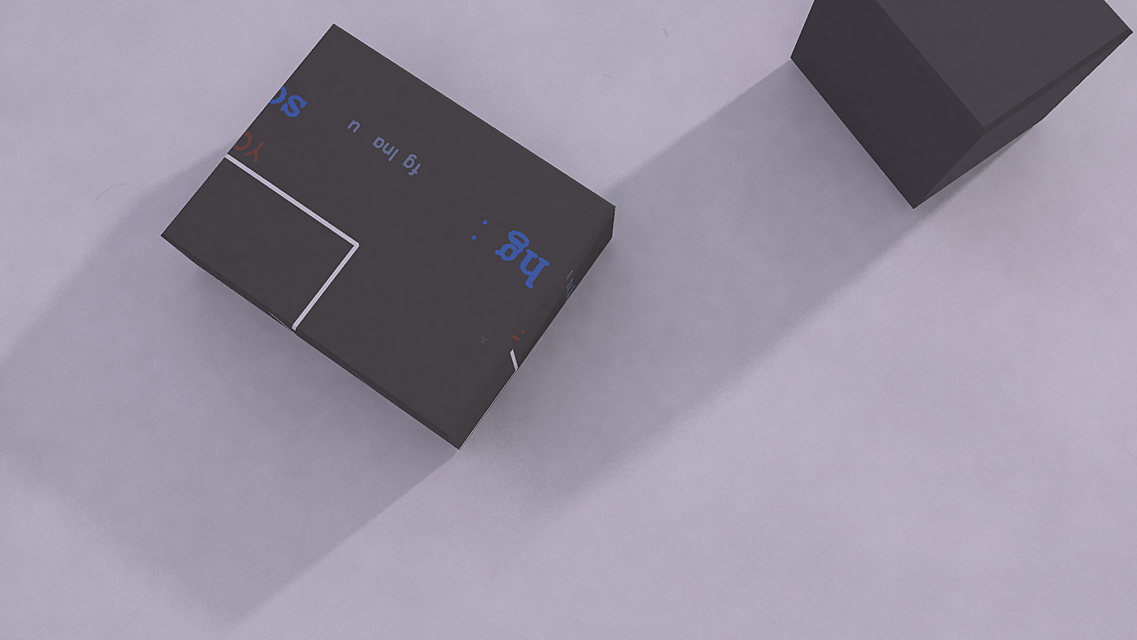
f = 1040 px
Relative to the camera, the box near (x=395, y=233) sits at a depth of 25.6cm.
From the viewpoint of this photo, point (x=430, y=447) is 27.0cm away.
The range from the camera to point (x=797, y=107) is 29.2cm.
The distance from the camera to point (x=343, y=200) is 25.8cm.
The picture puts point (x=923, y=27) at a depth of 24.1cm.
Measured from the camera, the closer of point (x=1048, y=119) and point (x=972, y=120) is point (x=972, y=120).
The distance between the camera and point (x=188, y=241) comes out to 25.6cm.
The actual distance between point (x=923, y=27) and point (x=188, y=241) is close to 18.3cm.
